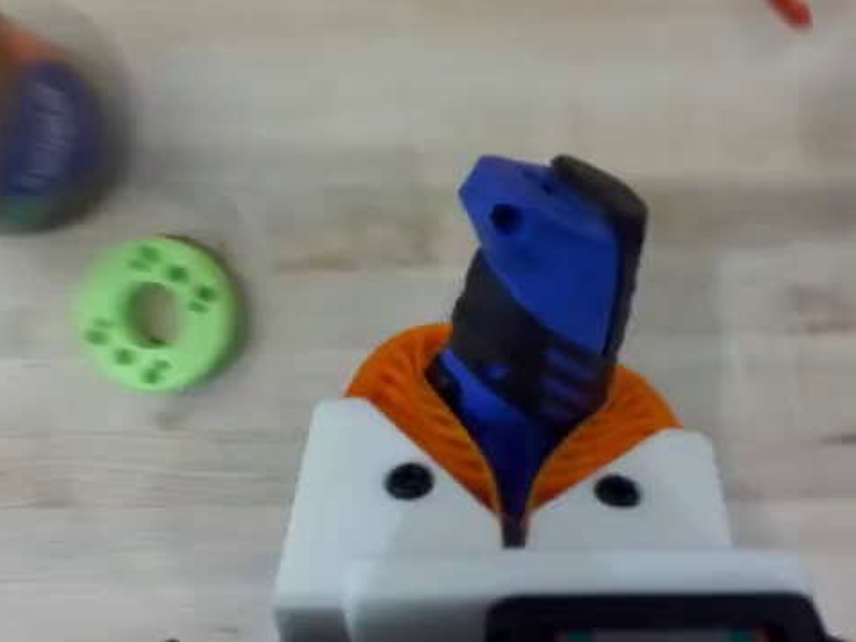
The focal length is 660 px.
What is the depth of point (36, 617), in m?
0.403
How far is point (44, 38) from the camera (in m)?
0.388
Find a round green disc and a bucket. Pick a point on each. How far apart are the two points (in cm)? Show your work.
Round green disc: at (160, 365), depth ~ 37.7 cm
Bucket: at (8, 119), depth ~ 30.3 cm
Offset across the image ~ 12.5 cm
Depth offset = 37.7 - 30.3 = 7.4 cm
Straight-line distance = sqrt(offset across the image**2 + depth offset**2) = sqrt(12.5**2 + 7.4**2) = 14.5 cm
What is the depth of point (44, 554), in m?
0.402
